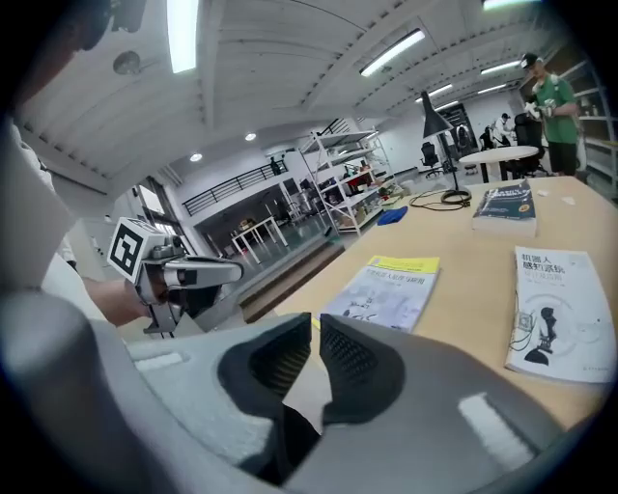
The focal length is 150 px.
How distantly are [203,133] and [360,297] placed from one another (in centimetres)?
283.1

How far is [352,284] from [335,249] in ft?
6.538

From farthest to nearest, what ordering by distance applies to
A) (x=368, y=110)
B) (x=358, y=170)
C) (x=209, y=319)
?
(x=368, y=110) > (x=358, y=170) > (x=209, y=319)

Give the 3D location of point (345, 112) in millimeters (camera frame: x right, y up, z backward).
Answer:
(844, 3288, -2961)

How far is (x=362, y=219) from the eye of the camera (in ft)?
8.685

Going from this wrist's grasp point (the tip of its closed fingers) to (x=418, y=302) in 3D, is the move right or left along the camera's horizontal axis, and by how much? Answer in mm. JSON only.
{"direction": "right", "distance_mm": 198}

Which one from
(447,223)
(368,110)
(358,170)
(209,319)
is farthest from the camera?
(368,110)

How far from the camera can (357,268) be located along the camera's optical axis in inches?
17.16

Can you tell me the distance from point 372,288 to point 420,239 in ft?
0.793

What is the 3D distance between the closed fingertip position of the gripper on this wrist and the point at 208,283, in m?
0.142

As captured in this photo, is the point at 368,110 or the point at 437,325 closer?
the point at 437,325

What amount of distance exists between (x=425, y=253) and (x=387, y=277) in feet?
0.437

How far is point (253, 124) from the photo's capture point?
6.648 feet

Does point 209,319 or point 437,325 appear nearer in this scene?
point 437,325

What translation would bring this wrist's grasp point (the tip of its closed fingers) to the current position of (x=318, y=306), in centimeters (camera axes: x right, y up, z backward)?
(2.4, -11.7, -26.4)

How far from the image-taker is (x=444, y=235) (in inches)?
13.40

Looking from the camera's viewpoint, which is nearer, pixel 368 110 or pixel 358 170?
pixel 358 170

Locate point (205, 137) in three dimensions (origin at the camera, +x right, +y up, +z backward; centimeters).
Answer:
(-164.5, 161.7, -168.5)

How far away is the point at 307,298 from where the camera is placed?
424mm

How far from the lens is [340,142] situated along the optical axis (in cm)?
273.1

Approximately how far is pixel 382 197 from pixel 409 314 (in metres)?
3.438

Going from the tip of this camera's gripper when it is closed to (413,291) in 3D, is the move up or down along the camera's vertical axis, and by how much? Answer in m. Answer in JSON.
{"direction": "down", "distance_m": 0.043}

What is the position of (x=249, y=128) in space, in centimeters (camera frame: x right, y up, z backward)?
(-105.2, 191.8, -201.6)

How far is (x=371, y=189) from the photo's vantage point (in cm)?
280.7

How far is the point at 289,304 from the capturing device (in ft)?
1.437

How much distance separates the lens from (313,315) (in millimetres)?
346

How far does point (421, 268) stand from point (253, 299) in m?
2.166
